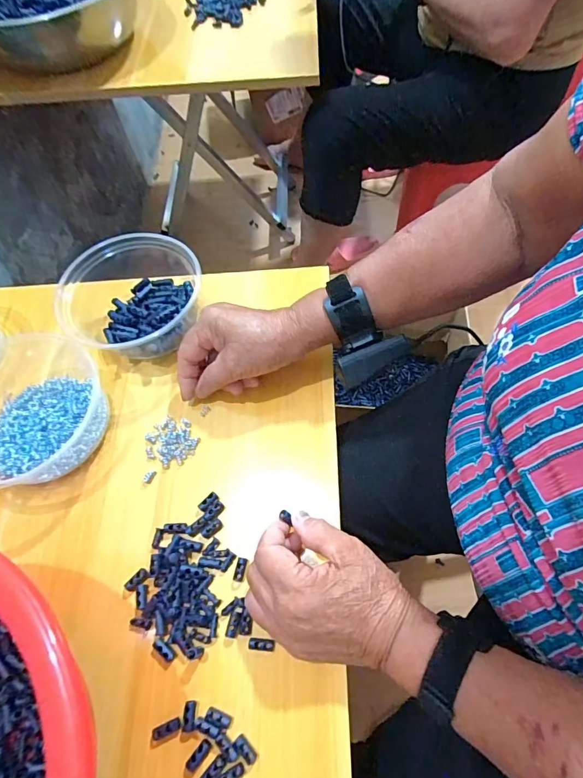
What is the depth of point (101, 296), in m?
0.381
